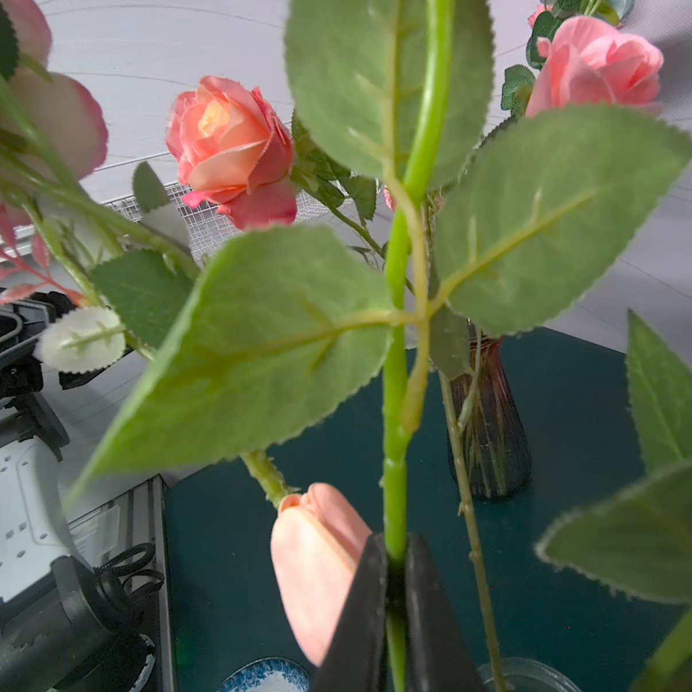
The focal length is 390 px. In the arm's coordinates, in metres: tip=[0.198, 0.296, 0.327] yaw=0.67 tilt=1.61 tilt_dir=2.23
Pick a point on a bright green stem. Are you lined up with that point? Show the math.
Bright green stem: at (396, 390)
Where the gripper would land if lowered vertically: (387, 561)
Error right in the picture ≈ 0.011 m
Error up in the picture ≈ 0.006 m
Picture right, in the arm's axes = (cos(yaw), sin(yaw)) = (cos(0.67), sin(0.67)) = (0.784, 0.621)
Picture up, in the arm's axes = (-sin(yaw), cos(yaw)) = (-0.621, 0.784)
Move = error right · picture right + error up · picture up = 0.011 · (0.784, 0.621) + 0.006 · (-0.621, 0.784) = (0.005, 0.012) m
Target = tip + move = (0.198, 0.296) + (0.005, 0.012) = (0.203, 0.308) m
Length of the move = √(0.005² + 0.012²) = 0.013 m
Lined up (within 0.02 m)? 0.013 < 0.02, so yes
